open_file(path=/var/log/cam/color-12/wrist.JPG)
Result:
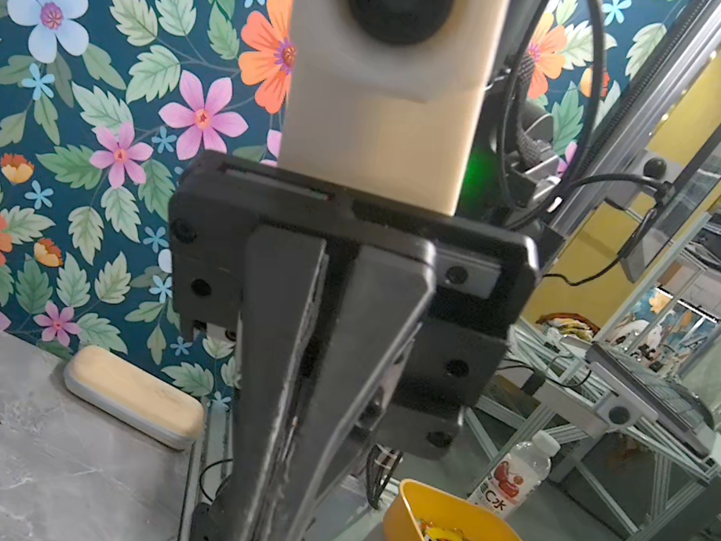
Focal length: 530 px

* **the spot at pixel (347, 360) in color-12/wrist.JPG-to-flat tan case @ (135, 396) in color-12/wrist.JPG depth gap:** 47.1 centimeters
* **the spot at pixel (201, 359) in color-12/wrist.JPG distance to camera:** 73.2 centimeters
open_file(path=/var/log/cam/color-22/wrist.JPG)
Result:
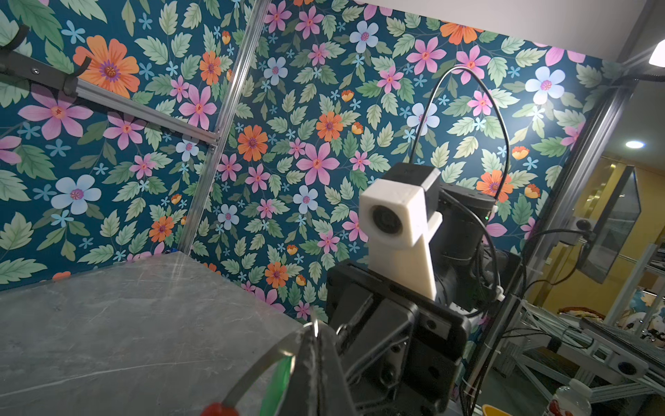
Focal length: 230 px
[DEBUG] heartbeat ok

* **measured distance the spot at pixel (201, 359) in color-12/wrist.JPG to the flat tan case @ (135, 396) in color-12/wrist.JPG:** 14.8 centimeters
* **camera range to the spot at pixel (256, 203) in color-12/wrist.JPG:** 14.1 centimeters
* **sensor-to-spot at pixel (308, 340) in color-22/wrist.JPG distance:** 8.4 centimeters
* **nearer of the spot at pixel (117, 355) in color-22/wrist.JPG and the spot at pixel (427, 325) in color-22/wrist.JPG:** the spot at pixel (427, 325) in color-22/wrist.JPG
